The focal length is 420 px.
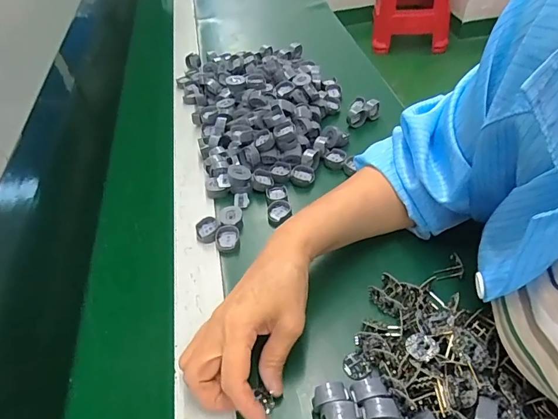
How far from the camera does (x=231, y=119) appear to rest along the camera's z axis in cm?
59.7

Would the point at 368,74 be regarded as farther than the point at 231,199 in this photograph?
Yes

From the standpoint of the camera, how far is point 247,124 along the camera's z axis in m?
0.553

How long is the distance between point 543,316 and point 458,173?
0.130 m

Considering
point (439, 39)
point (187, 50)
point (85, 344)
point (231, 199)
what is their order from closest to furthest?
point (85, 344) → point (231, 199) → point (187, 50) → point (439, 39)

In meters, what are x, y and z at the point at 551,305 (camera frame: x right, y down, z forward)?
(0.171, 0.060, 0.267)

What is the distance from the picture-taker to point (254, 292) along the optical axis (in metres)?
0.327

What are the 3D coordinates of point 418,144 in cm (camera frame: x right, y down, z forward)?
(12.5, -5.8, 37.8)

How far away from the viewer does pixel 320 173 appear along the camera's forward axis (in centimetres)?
53.9

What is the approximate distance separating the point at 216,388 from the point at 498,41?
327mm

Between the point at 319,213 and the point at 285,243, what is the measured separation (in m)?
0.045

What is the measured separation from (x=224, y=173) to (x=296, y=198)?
9.3 cm

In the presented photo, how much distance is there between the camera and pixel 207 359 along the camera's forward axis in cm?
32.6

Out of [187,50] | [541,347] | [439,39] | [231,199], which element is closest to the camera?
[541,347]

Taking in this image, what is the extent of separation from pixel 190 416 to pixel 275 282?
127 millimetres

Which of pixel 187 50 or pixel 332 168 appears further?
pixel 187 50

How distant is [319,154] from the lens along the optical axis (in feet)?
1.785

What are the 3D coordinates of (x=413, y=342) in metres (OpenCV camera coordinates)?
(0.109, 0.108, 0.345)

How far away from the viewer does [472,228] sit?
1.422 ft

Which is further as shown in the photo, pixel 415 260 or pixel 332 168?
pixel 332 168

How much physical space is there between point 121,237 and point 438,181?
0.379 meters

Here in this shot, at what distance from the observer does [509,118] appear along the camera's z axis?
266 millimetres

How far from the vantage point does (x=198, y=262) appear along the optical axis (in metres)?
0.455
